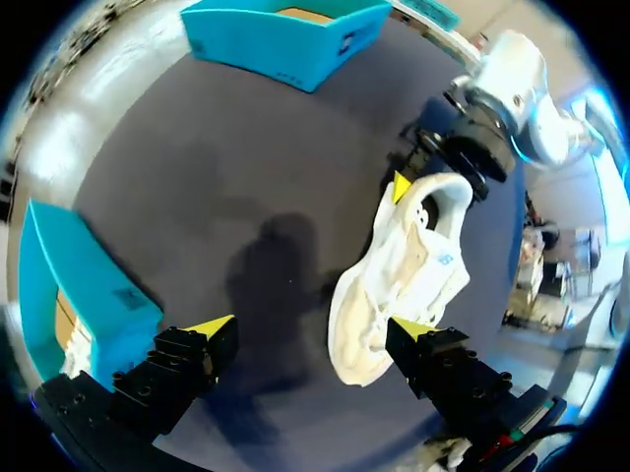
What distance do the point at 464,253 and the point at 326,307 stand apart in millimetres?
275

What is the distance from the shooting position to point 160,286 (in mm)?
228

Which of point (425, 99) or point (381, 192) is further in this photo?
point (425, 99)

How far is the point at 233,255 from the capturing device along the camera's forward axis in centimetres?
25.1

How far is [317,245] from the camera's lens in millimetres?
270

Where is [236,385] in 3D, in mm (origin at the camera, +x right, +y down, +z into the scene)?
(-111, 211, 234)

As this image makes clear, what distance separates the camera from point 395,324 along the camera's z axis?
99mm

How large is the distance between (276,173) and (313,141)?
7.6 cm

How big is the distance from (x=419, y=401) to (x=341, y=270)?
1.079 ft

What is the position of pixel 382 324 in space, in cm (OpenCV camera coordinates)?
(7.0, 8.4, 19.1)

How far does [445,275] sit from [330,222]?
0.16m

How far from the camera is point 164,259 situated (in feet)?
0.76

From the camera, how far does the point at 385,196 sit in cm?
27.7

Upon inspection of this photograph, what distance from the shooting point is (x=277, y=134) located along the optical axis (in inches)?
10.74

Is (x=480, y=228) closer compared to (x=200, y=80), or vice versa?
(x=200, y=80)

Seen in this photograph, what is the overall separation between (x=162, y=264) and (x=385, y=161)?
14.29 inches

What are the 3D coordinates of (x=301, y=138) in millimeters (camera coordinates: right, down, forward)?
(-17, -151, 278)

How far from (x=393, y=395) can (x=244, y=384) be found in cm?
25.0

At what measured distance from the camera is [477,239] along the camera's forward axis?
323 mm

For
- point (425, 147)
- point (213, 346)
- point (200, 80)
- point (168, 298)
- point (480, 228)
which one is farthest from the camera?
point (480, 228)

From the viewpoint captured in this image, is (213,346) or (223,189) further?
(223,189)

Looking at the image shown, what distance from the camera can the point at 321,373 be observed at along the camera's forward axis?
0.841 feet

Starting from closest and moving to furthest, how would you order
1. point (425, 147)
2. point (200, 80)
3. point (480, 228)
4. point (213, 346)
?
1. point (213, 346)
2. point (425, 147)
3. point (200, 80)
4. point (480, 228)
